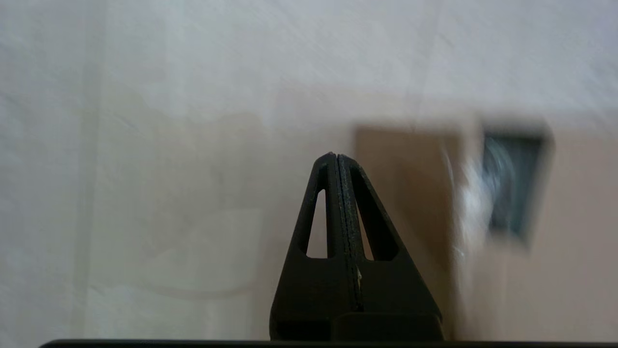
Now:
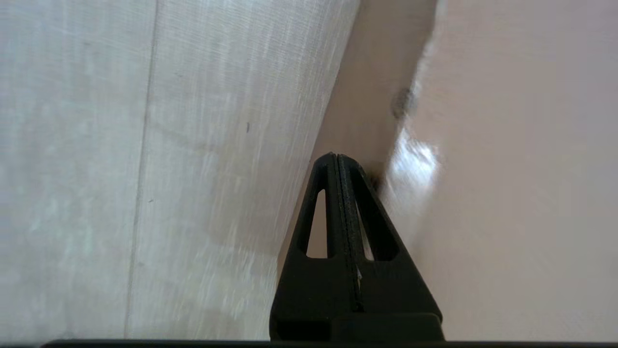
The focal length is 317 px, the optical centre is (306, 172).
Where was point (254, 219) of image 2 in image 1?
[253, 297]
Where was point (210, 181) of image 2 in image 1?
[191, 254]
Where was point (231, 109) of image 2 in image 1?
[207, 158]
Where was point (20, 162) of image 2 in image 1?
out of view
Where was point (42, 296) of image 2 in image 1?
out of view
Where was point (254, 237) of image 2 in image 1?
[256, 322]
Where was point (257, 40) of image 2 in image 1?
[229, 73]
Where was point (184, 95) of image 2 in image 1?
[148, 149]
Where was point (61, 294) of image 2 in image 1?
out of view
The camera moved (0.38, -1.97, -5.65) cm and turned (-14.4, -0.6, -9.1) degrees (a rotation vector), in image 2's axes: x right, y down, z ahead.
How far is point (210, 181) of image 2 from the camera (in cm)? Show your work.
Same point in image 1: (191, 254)
Lens distortion: small
With the camera's turn undone = (191, 254) rotated by (14.4, 0.6, 9.1) degrees = (193, 155)
Shift in y = 155 - 181 = -26 px
Pixels from centre = 155 - 172 = -17 px
Depth = (focal length × move down - pixels from centre × move ahead) / shift = (317 × (-1.97) - (-17) × (-5.65)) / (-26) = (-624.49 - 96.05) / (-26) = -720.54 / (-26) = 27.7 cm
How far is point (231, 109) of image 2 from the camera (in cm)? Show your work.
Same point in image 1: (207, 158)
Lens distortion: small
With the camera's turn undone = (207, 158) rotated by (14.4, 0.6, 9.1) degrees = (216, 60)
Shift in y = 60 - 109 = -49 px
Pixels from centre = 60 - 172 = -112 px
Depth = (focal length × move down - pixels from centre × move ahead) / shift = (317 × (-1.97) - (-112) × (-5.65)) / (-49) = (-624.49 - 632.8) / (-49) = -1257.29 / (-49) = 25.7 cm
